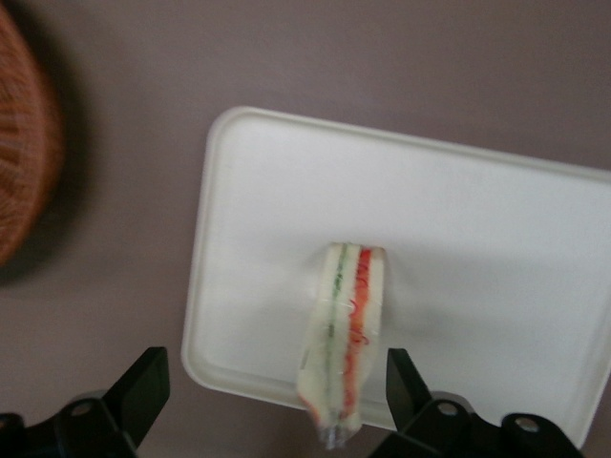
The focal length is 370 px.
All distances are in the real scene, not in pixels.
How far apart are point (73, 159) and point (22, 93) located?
2.58 inches

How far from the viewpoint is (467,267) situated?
0.323 meters

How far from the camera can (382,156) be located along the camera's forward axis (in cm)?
31.4

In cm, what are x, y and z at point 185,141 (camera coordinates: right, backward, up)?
(-11.0, -33.1, 8.3)

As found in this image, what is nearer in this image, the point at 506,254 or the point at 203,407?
the point at 506,254

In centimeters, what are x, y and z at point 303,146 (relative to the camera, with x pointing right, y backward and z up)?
(-0.4, -32.0, 7.6)

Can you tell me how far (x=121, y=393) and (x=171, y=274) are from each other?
25.4cm

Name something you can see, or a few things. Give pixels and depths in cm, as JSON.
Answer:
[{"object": "cream wedge sandwich", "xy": [344, 334], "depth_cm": 29.4}]

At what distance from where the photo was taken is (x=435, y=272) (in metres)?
0.327

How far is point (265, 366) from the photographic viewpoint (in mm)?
361

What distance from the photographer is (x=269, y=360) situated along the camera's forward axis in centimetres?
35.9

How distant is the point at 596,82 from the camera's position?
289mm

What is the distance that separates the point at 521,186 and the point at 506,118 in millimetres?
57

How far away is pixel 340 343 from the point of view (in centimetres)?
29.1

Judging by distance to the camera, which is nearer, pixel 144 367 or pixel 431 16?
pixel 144 367

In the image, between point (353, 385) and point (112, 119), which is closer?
point (353, 385)

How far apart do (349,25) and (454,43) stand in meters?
0.085

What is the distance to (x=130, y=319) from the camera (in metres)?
0.368
